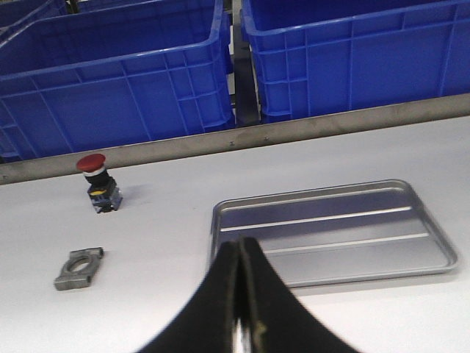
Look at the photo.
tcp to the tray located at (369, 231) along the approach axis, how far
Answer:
Approx. 241 millimetres.
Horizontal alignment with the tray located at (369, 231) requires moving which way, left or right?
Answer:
Right.
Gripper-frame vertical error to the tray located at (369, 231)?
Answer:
Down: 127 millimetres.
